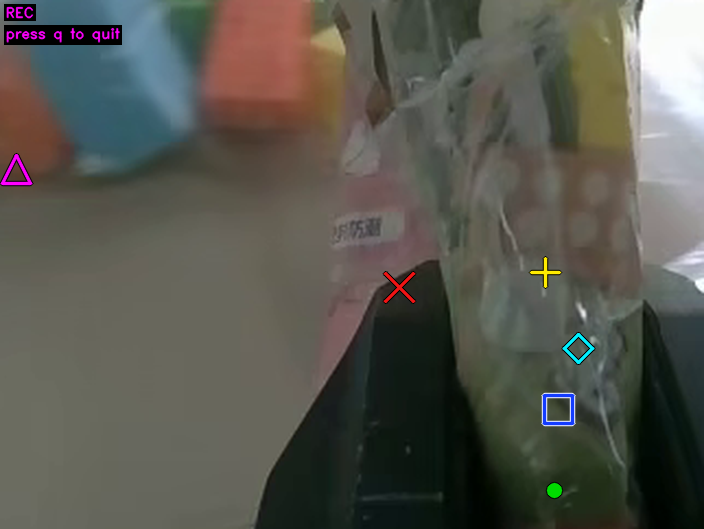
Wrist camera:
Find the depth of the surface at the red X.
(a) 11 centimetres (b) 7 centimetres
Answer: b
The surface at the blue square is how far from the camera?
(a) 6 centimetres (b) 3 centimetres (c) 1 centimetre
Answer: a
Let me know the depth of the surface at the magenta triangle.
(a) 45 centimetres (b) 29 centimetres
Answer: a
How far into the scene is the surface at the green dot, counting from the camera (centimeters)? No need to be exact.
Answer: 6 centimetres.
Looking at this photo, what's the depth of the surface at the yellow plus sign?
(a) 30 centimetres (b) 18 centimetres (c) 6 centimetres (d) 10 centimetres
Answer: c
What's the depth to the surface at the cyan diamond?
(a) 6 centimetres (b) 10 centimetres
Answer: a
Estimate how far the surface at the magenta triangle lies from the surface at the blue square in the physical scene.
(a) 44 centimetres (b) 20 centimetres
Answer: a
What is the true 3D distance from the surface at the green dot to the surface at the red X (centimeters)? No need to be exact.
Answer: 2 centimetres.
